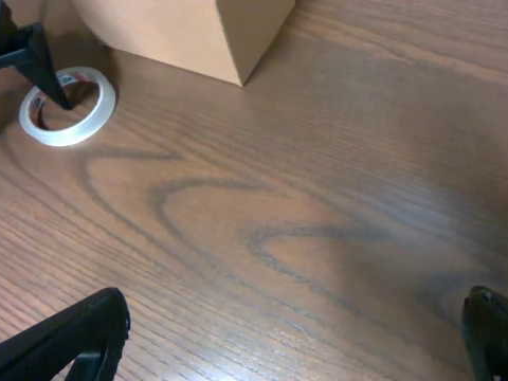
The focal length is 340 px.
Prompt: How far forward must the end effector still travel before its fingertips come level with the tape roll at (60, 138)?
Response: 24.8 cm.

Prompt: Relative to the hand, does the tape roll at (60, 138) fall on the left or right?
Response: Left.

